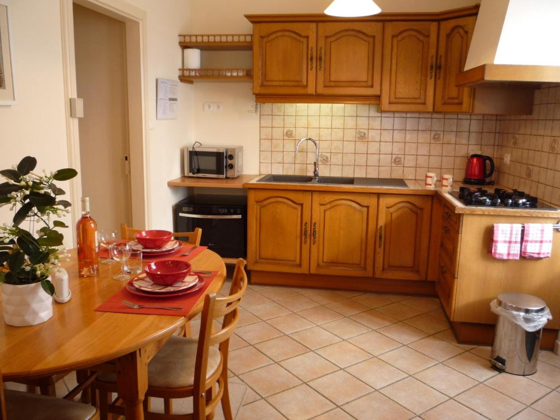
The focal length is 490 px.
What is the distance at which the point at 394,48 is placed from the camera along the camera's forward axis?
3777 millimetres

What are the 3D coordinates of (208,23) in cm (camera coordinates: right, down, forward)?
(-63, -164, 431)

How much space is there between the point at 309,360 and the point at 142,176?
1771 mm

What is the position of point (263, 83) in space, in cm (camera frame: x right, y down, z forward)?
(-14, -103, 397)

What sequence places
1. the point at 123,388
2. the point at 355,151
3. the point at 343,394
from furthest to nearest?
the point at 355,151 → the point at 343,394 → the point at 123,388

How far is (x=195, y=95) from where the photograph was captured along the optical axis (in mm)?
4453

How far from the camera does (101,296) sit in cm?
172

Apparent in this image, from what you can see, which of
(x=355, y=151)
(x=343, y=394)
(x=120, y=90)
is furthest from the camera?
(x=355, y=151)

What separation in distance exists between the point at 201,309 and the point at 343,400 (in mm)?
1132

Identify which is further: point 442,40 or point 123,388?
point 442,40

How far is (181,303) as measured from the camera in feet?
5.51

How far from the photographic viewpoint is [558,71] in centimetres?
265

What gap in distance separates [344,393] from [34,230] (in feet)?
5.65

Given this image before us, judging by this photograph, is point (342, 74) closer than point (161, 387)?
No

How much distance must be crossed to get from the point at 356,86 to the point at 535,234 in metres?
1.77

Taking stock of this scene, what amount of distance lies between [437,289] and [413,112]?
1.41 meters

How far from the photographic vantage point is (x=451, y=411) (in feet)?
7.63

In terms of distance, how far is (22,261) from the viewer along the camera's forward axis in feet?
4.65

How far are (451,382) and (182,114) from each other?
294 centimetres

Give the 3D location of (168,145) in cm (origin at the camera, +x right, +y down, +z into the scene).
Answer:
(-90, -52, 393)

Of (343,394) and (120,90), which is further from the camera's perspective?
(120,90)

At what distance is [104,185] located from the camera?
12.2 ft

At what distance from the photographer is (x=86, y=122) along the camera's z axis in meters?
3.70
